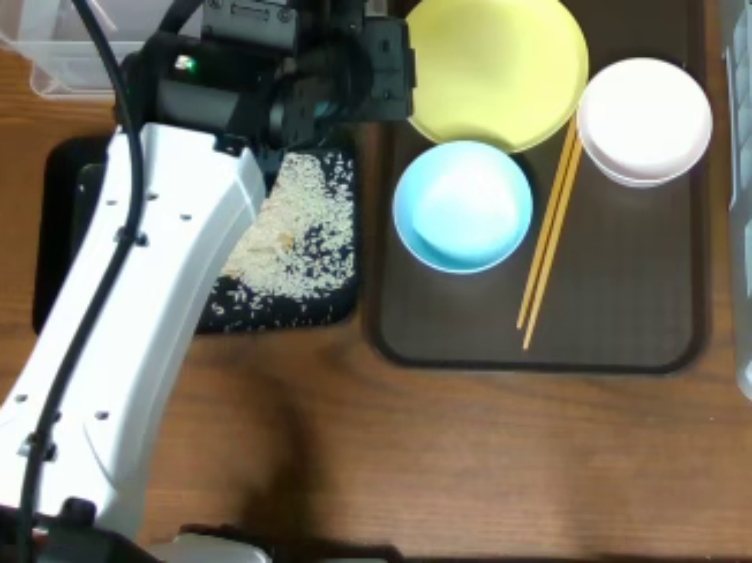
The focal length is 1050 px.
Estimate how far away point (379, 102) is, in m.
0.68
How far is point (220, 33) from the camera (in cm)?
55.7
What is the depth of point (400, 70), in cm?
66.6
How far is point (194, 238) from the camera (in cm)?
47.0
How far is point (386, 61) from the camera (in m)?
0.67
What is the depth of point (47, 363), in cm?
43.4
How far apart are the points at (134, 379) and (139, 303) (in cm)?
3.3
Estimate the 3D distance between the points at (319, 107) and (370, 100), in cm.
6.7
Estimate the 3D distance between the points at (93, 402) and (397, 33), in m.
0.31
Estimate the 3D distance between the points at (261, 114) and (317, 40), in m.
0.13
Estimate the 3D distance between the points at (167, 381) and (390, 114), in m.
0.26
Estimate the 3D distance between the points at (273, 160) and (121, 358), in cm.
13.5
